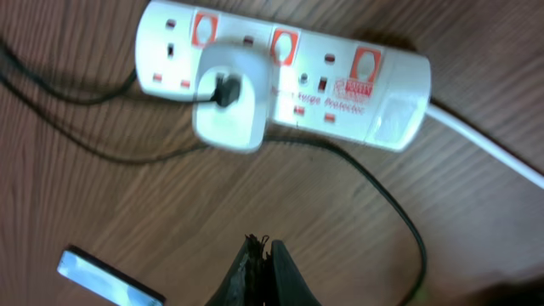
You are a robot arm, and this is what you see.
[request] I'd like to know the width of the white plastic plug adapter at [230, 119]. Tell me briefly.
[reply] Roughly 0.047 m.
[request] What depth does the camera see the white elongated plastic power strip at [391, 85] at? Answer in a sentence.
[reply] I'd estimate 0.183 m.
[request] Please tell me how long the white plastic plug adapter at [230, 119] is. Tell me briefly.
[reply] About 0.068 m, I think.
